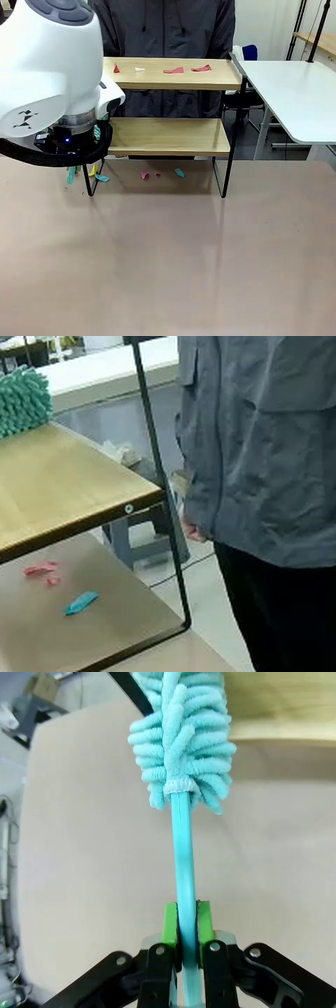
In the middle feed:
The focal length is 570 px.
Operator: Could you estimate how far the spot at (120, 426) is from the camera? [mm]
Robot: 3372 mm
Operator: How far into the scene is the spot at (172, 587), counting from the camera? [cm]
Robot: 227.5 cm
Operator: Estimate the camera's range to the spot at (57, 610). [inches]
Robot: 25.8 in
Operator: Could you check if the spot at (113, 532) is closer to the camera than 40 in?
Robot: No
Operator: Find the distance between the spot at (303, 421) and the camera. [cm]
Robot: 62.5 cm
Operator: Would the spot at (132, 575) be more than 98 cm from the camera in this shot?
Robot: No
